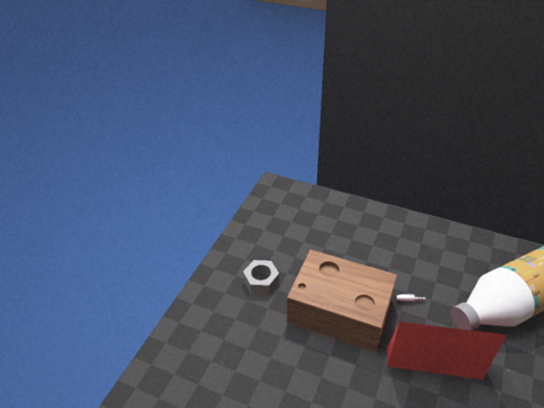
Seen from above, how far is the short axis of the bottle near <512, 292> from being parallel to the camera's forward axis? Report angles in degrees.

27

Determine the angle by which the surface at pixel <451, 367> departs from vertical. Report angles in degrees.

0

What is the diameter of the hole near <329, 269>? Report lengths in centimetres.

2.4

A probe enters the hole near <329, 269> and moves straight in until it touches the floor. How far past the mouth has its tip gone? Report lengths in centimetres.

0.8

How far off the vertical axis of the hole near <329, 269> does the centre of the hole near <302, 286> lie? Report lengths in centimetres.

4.1

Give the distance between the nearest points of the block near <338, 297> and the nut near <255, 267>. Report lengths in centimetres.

3.0

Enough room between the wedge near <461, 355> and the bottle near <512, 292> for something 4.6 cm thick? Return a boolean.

false

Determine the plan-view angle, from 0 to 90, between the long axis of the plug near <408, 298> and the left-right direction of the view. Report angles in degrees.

3

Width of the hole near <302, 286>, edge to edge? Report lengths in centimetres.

0.9

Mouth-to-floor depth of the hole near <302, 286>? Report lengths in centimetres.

0.5

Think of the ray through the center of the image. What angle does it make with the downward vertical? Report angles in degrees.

47

